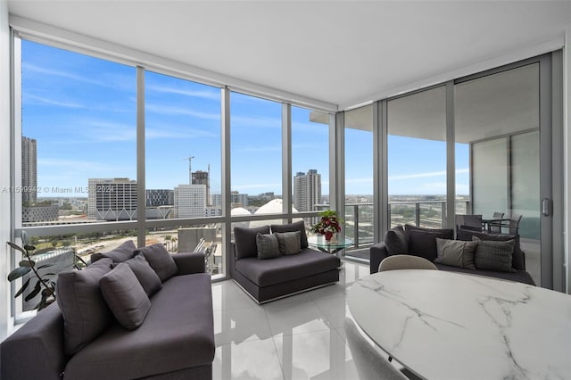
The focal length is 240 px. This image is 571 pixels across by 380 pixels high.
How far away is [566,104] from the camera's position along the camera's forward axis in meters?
2.52

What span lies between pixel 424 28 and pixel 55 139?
4.03 metres

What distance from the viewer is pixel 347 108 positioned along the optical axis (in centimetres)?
465

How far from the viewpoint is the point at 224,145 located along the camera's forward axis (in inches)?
144

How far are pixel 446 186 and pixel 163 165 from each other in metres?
3.97

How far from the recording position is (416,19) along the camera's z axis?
2312 mm

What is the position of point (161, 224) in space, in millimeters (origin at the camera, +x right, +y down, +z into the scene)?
(-1608, 444, 3152)

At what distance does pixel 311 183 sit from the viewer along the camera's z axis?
466cm

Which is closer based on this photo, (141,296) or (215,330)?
(141,296)

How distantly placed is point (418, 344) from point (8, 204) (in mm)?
3280

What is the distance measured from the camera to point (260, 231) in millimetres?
3504

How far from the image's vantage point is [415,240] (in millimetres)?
3295

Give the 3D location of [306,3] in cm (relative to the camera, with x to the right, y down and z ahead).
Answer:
(18, -163, 212)

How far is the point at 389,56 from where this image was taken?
299 cm

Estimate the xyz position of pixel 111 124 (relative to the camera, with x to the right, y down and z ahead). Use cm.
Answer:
(-207, -78, 291)

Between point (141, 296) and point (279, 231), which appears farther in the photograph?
point (279, 231)

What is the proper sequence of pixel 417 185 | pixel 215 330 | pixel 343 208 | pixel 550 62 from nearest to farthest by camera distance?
pixel 215 330 < pixel 550 62 < pixel 417 185 < pixel 343 208

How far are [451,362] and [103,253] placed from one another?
2.51 m

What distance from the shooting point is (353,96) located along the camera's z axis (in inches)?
171

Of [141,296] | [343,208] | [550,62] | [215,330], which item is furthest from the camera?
[343,208]

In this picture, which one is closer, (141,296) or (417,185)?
(141,296)

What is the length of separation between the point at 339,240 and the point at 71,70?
3.89 m

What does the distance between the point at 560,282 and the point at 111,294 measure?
431cm
